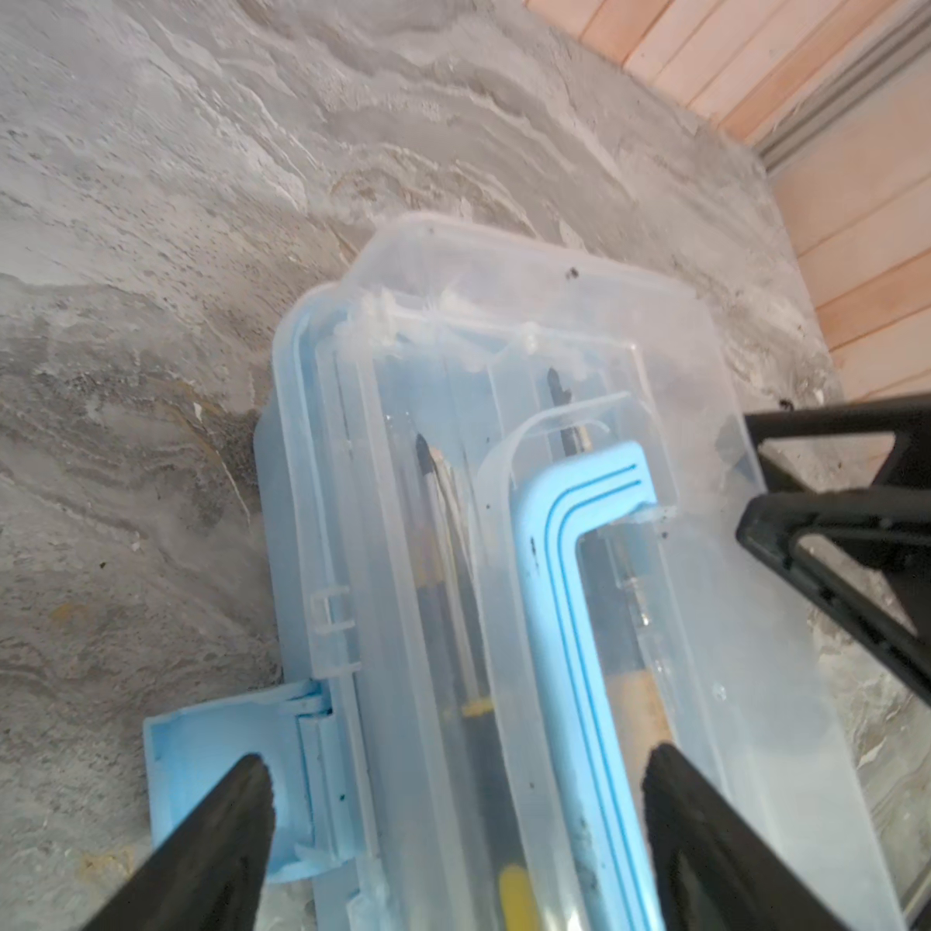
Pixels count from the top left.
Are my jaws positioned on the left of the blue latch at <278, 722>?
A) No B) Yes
A
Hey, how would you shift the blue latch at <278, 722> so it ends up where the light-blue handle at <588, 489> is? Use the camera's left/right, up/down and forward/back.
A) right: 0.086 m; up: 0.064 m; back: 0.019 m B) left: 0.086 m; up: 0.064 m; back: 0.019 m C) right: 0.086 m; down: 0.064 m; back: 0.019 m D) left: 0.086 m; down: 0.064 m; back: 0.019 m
A
